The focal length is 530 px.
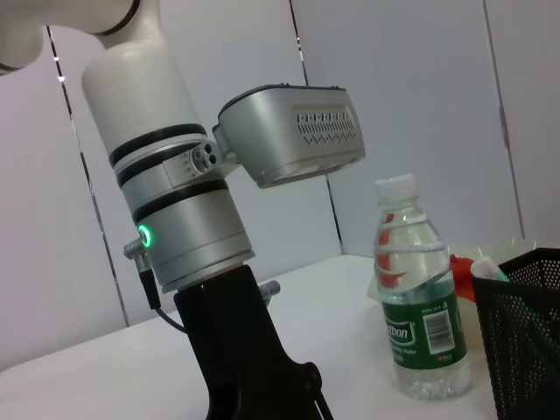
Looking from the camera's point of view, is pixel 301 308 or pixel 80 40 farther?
pixel 80 40

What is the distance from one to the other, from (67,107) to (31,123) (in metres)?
0.06

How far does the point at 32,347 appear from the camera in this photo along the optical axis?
0.81 meters

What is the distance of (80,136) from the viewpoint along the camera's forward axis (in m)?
0.83

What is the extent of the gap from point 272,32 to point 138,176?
0.70m

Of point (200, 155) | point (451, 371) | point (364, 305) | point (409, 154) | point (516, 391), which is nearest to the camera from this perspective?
point (200, 155)

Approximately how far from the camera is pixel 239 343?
30.1cm

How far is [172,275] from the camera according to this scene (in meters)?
0.30

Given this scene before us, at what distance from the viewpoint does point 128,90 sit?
299 millimetres

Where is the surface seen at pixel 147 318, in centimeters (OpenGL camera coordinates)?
(-22.9, -17.8, -88.0)

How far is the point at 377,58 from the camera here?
785 millimetres

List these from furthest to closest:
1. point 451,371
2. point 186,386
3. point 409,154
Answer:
point 409,154 > point 186,386 > point 451,371

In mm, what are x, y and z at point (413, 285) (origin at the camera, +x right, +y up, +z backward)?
(98, -57, -409)

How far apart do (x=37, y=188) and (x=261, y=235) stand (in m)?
0.37

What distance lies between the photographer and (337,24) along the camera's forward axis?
847 mm

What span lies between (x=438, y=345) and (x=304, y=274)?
1.703ft

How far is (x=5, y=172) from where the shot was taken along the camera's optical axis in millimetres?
790

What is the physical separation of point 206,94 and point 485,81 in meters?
0.46

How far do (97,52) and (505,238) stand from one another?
25.72 inches

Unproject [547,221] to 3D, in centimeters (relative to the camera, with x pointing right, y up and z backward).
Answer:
(29.8, -1.2, -61.1)

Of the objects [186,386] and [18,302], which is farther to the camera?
[18,302]

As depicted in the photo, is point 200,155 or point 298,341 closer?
point 200,155

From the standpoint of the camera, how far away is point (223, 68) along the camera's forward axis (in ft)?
2.96
